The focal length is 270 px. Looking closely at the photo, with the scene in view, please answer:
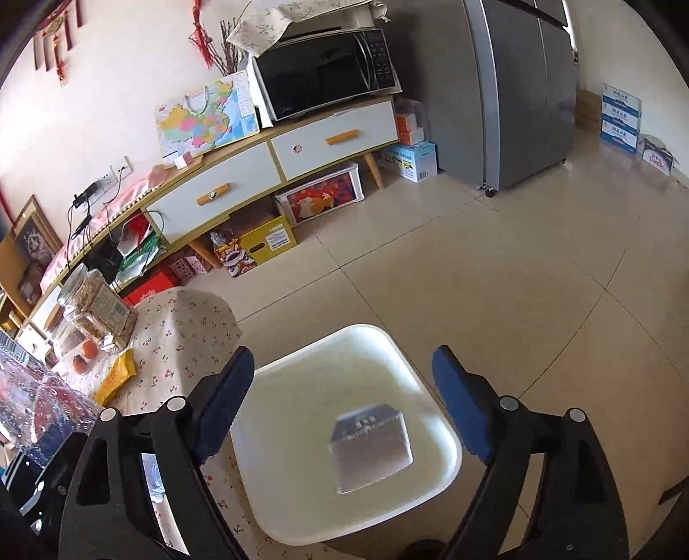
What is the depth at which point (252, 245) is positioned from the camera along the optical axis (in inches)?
34.09

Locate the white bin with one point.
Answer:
[276,508]

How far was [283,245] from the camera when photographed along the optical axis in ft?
3.003

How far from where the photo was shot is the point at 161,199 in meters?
0.692

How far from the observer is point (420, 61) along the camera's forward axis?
0.727 metres

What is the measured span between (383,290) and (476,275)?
259mm

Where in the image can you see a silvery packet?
(370,448)

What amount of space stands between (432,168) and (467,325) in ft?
2.554

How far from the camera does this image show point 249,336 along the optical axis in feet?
2.302

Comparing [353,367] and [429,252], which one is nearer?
[353,367]

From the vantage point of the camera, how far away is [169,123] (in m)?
0.730

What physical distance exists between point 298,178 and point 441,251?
0.544 meters

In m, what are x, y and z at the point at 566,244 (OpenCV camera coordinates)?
(0.717, -0.121, 0.631)

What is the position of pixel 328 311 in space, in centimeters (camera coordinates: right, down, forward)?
(-4.3, 8.0, 70.1)

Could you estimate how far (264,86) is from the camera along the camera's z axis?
0.604 metres

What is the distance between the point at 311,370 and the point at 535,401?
44.9cm

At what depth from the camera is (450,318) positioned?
1.946 feet

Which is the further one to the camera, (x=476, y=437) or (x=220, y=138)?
(x=220, y=138)

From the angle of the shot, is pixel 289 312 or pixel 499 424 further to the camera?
pixel 289 312
